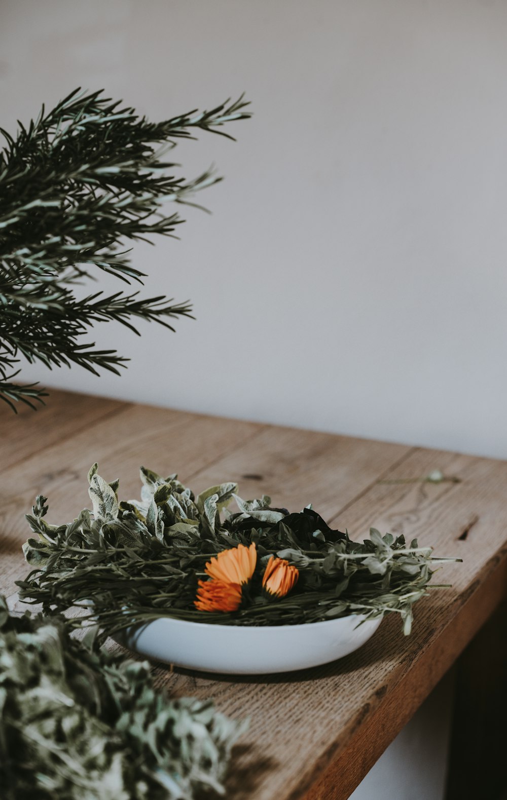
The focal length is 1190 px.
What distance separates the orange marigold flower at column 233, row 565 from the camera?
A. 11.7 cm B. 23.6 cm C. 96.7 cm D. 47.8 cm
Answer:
C
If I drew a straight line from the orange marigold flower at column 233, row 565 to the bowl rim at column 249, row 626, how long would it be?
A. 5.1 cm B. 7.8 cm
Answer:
A
